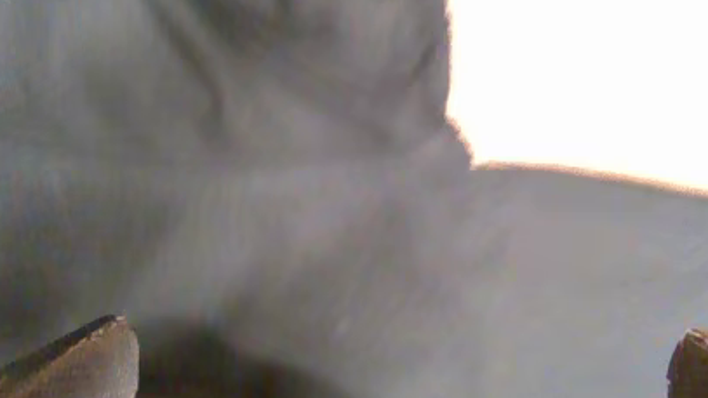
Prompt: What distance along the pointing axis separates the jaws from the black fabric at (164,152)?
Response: 104 millimetres in the pointing direction.

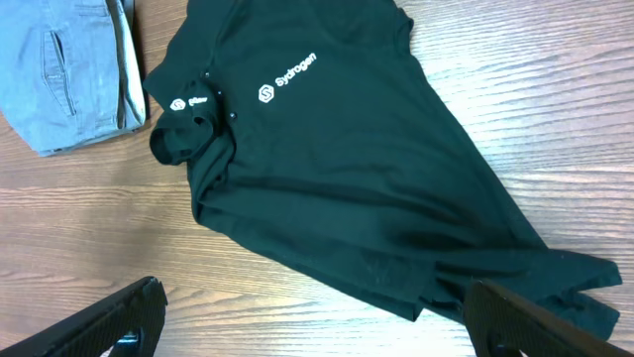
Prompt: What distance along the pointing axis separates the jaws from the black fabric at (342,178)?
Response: 297 millimetres in the pointing direction.

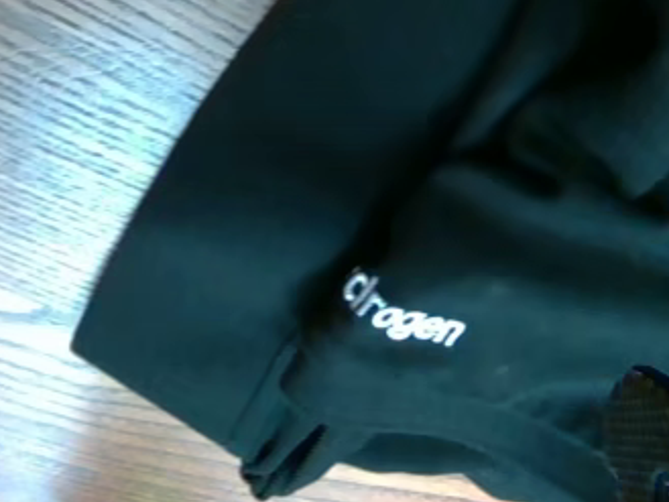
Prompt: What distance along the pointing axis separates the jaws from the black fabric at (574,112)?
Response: 64 millimetres in the pointing direction.

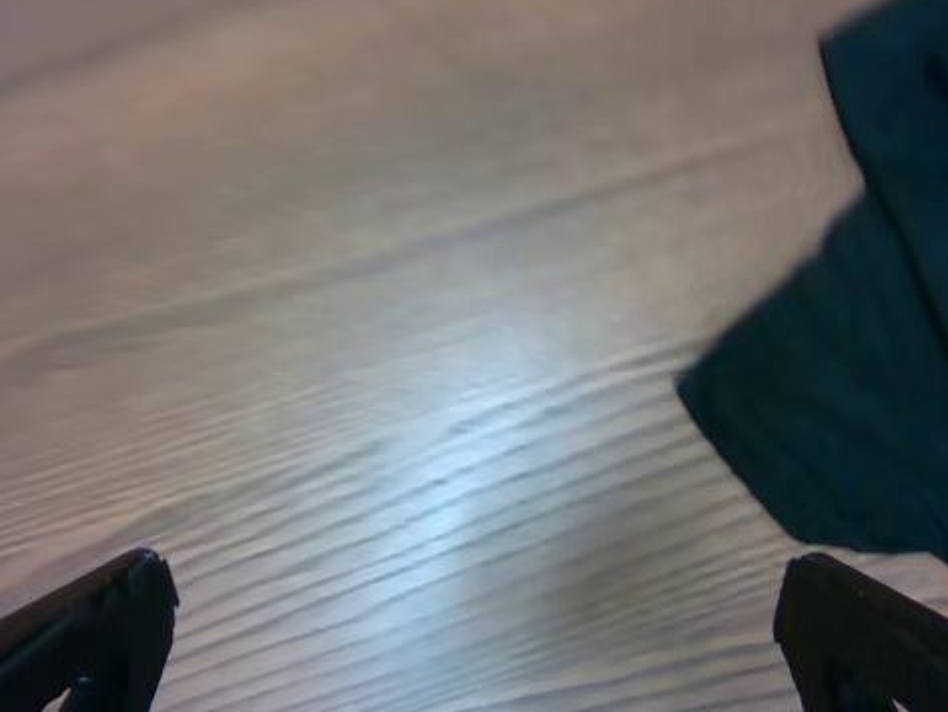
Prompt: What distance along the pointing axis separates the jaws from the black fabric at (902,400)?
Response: 171 millimetres in the pointing direction.

